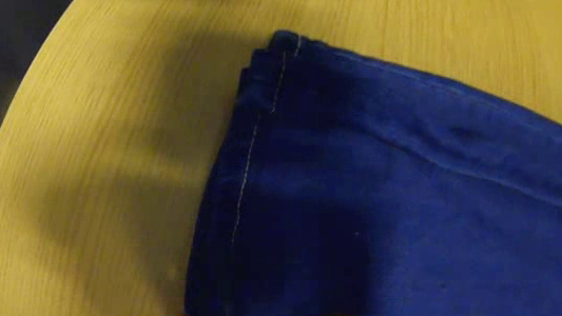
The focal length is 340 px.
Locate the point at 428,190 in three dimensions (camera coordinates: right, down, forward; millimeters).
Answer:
(74, 17, 156)

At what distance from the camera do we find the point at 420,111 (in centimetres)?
15.8

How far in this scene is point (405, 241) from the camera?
5.86 inches

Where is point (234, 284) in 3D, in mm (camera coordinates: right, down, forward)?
(-20, 64, 139)

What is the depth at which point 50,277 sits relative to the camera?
0.140 metres

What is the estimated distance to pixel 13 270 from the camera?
140 millimetres

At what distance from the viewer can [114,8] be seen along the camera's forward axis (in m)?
0.172

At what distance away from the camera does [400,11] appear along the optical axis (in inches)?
6.93

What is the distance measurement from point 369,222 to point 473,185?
0.211 feet

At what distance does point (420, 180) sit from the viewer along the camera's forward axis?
15.7 centimetres

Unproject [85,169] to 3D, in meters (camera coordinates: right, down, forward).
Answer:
(-0.100, 0.005, 0.153)

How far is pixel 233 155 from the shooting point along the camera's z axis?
0.155 meters

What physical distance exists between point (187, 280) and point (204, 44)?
5.36 inches

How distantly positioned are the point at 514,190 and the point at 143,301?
0.209 meters

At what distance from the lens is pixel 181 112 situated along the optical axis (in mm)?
161

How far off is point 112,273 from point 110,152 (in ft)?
0.228

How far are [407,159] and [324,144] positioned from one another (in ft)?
0.141

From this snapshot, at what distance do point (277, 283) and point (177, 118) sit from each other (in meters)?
0.101
